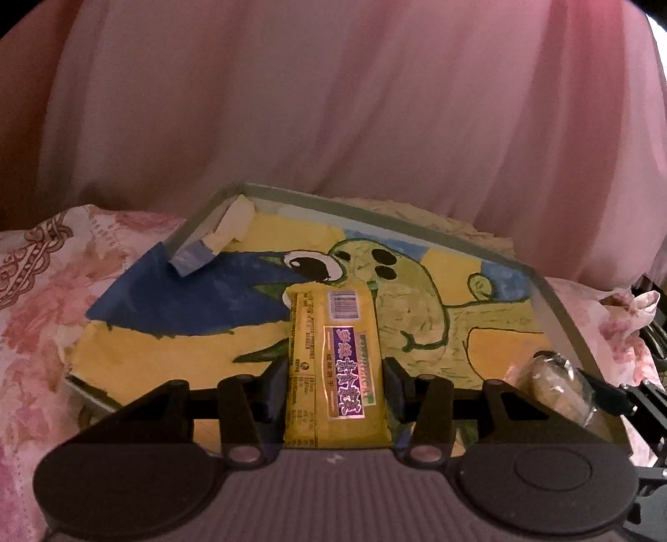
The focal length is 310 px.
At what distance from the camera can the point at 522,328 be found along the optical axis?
0.264 metres

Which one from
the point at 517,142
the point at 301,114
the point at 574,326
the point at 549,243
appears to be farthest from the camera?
the point at 549,243

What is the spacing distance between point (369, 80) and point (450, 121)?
113mm

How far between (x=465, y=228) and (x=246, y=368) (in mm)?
392

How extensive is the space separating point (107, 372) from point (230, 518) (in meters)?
0.106

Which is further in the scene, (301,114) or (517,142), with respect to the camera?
(517,142)

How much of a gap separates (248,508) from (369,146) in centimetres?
38.3

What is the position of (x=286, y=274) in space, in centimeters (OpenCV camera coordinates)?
(-3.8, -1.1, 24.1)

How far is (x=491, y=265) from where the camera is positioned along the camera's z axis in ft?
1.035

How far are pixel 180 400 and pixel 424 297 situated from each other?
0.222 meters

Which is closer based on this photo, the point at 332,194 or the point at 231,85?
the point at 231,85

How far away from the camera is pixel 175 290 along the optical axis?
18.2 centimetres

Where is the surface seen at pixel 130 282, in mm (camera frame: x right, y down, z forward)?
(-116, -4, 147)

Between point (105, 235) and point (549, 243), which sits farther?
point (549, 243)

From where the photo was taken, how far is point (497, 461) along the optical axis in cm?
5.0

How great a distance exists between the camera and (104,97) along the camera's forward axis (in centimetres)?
18.5

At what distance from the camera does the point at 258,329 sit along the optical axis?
0.627ft

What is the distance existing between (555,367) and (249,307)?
0.200m

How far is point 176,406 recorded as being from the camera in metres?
0.075

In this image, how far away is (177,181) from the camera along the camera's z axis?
314mm

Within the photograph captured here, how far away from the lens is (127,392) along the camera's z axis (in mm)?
104

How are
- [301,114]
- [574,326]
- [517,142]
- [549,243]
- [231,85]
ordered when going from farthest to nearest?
1. [549,243]
2. [517,142]
3. [301,114]
4. [231,85]
5. [574,326]

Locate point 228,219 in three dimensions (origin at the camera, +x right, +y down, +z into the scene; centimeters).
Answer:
(-9.7, -6.2, 26.4)
